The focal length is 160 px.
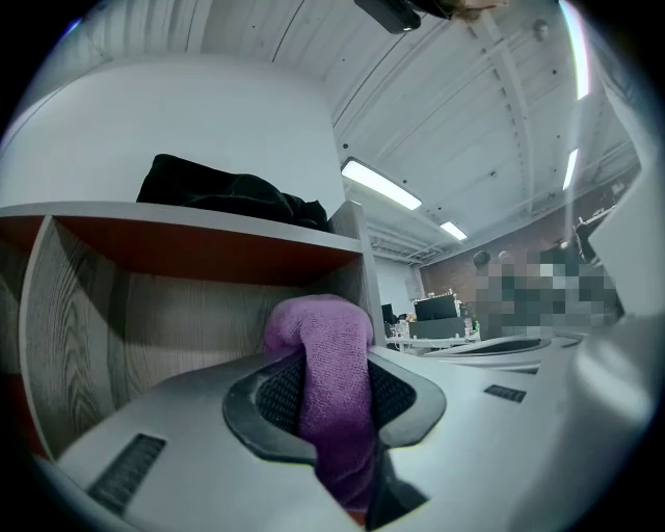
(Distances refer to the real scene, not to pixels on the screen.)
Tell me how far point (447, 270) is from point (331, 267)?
5290 millimetres

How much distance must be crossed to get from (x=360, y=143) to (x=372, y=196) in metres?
0.868

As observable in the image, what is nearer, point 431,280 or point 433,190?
point 433,190

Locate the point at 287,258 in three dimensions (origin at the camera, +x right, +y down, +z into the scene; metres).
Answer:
(-0.035, -0.006, 0.120)

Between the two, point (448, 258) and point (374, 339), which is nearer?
point (374, 339)

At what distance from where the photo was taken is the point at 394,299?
3920mm

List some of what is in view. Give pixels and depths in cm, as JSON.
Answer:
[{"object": "shelf", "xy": [192, 221], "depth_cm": 6.7}]

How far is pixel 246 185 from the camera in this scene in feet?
0.442

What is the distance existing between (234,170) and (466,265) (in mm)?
5294

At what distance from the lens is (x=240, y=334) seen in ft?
0.553

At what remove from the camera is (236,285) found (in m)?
0.185

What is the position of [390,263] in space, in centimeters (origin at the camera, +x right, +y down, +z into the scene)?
(165.4, -5.9, 429.9)

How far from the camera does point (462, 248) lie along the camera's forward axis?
3.773 metres

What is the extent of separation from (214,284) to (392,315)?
3.328m

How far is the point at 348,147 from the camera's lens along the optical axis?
1.499 meters

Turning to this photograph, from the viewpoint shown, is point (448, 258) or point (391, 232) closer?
point (391, 232)

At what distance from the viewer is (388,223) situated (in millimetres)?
2942

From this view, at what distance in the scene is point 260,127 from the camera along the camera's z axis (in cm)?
29.9
